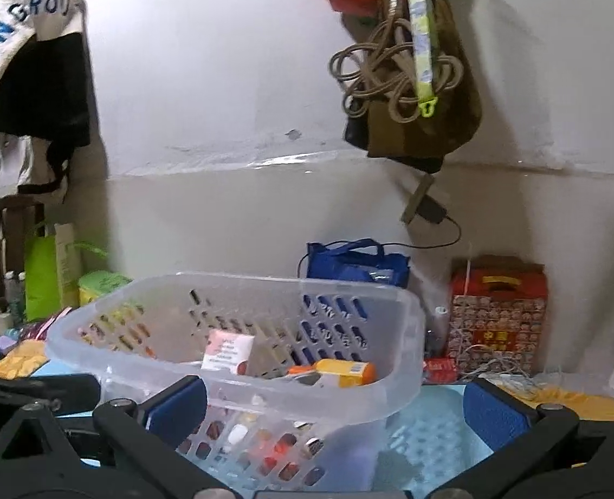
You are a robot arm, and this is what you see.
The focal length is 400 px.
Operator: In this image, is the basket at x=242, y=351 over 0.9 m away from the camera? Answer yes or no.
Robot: No
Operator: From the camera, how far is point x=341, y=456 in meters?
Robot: 0.216
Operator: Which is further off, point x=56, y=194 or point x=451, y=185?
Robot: point x=56, y=194
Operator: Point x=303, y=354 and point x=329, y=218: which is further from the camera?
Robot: point x=329, y=218
